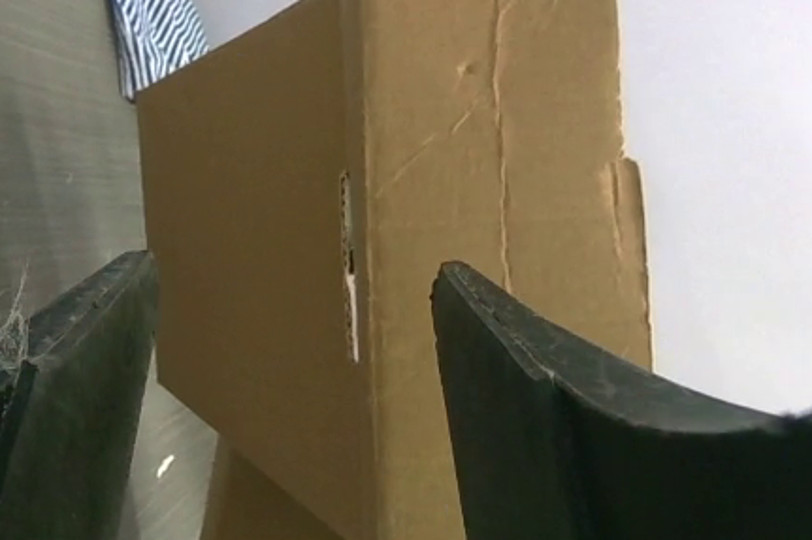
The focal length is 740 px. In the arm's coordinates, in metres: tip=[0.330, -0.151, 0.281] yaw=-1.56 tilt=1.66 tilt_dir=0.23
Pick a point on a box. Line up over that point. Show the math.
Box: pixel (417, 121)
Where the gripper would land: left of the picture
Gap right in the picture ~ -0.002 m
Gap up in the picture ~ 0.031 m
Picture right, in the arm's axes = (cos(yaw), sin(yaw)) = (cos(-1.56), sin(-1.56)) = (0.011, -1.000)
Picture up, in the arm's axes = (-sin(yaw), cos(yaw)) = (1.000, 0.011)
Move = gap right * picture right + gap up * picture up = -0.002 * (0.011, -1.000) + 0.031 * (1.000, 0.011) = (0.031, 0.002) m
Goal = tip + move = (0.330, -0.151) + (0.031, 0.002) = (0.361, -0.149) m
Distance to move = sqrt(0.031**2 + 0.002**2) = 0.031 m
Lined up to begin with (within 0.02 m)? 0.031 >= 0.02, so no
